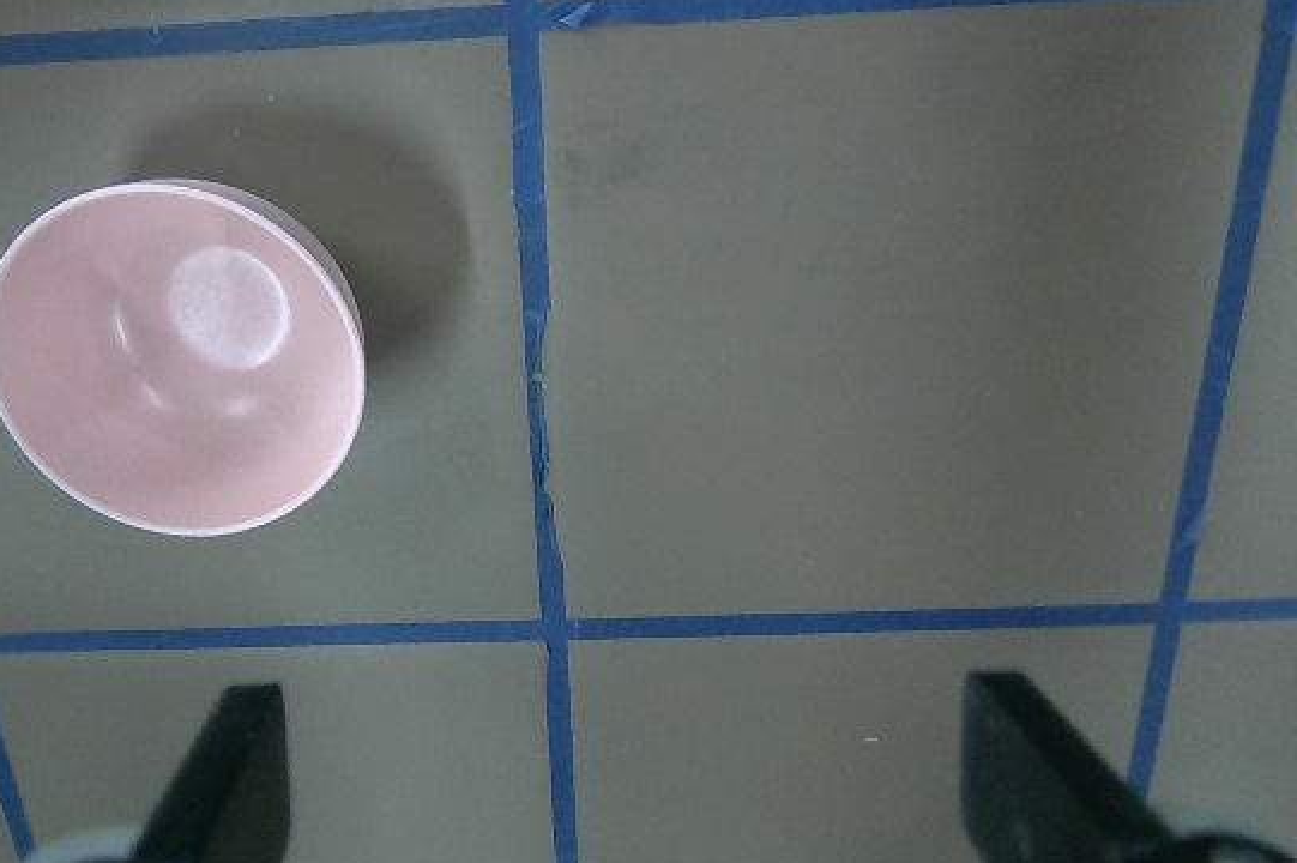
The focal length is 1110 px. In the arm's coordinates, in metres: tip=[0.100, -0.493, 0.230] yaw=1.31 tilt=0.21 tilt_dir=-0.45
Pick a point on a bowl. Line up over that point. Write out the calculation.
Bowl: at (176, 341)
Where the gripper would land: (599, 263)
Error right in the image ≈ -0.150 m
Error up in the image ≈ -0.025 m
Image right, in the arm's axes = (cos(yaw), sin(yaw)) = (cos(1.31), sin(1.31)) = (0.258, 0.966)
Image up, in the arm's axes = (-sin(yaw), cos(yaw)) = (-0.966, 0.258)
Move = error right × image right + error up × image up = -0.150 × (0.258, 0.966) + (-0.025) × (-0.966, 0.258) = (-0.015, -0.151) m
Goal = tip + move = (0.100, -0.493) + (-0.015, -0.151) = (0.085, -0.644) m
Length of the move = √((-0.015)² + (-0.151)²) = 0.152 m
Lined up to begin with (within 0.02 m)? 0.152 ≥ 0.02, so no
